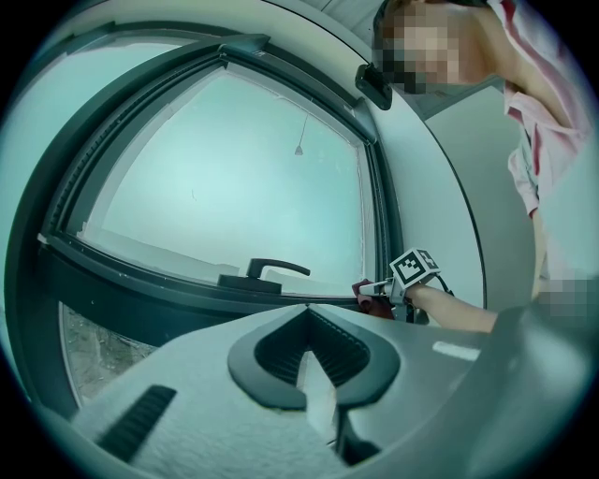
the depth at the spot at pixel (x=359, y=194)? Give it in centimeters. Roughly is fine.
~58 centimeters

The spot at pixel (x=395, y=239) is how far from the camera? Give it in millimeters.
~456 millimeters

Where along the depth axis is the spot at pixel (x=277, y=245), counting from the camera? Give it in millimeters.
~325 millimeters

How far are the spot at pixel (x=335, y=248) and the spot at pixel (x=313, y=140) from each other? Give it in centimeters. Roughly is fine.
~42 centimeters

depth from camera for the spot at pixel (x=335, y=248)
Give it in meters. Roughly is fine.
~0.43 meters

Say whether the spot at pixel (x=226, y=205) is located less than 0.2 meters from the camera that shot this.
no

